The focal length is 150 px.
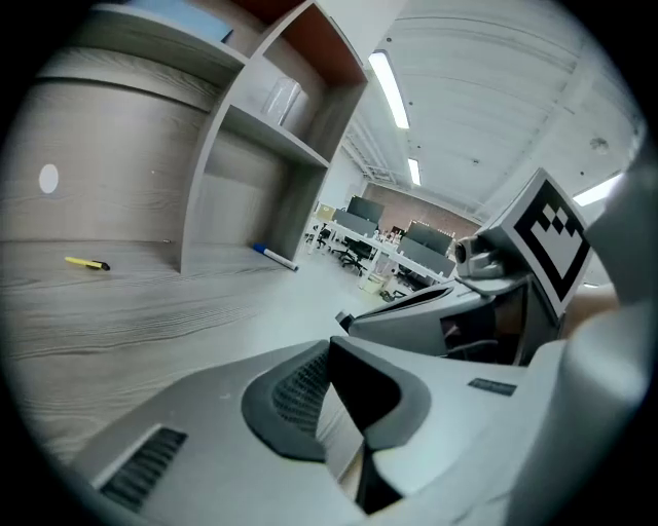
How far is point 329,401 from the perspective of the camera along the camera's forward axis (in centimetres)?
12.9

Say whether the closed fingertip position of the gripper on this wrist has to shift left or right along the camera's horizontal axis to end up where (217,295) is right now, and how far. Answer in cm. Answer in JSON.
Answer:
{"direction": "left", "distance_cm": 17.1}

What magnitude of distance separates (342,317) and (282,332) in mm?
109

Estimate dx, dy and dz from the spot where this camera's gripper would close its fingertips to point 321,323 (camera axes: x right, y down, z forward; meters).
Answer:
(-0.016, 0.053, 0.138)

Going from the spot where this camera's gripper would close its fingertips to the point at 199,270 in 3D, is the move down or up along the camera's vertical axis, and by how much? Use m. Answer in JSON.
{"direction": "up", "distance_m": 0.034}

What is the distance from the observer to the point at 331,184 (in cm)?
394.2

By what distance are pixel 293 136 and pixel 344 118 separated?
0.178 m

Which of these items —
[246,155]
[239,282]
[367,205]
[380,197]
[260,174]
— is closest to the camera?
[239,282]

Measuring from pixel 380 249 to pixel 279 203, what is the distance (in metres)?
1.992

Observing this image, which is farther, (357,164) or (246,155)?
(357,164)

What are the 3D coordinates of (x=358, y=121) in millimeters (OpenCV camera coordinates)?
(611, -2642, 2347)

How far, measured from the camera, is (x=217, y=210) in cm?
30.7

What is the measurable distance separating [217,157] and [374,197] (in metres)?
5.223

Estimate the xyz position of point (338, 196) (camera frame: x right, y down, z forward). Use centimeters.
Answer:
(36.6, -185.3, 434.2)

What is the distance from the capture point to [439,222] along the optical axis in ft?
12.483

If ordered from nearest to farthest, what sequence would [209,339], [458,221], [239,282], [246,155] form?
[209,339] → [239,282] → [246,155] → [458,221]

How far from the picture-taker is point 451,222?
362.5cm

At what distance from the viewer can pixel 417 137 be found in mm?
2134

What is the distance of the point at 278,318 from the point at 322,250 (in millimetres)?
3393

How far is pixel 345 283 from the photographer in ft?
7.931

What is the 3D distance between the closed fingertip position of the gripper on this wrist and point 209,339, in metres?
0.145

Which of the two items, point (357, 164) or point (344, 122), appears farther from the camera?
point (357, 164)

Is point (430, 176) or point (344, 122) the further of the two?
point (430, 176)

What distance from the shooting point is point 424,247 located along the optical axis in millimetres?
1867

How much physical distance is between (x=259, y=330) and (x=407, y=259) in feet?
6.988

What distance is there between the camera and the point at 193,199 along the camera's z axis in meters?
0.169

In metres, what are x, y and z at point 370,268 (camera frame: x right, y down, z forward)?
(0.681, 0.136, 2.325)
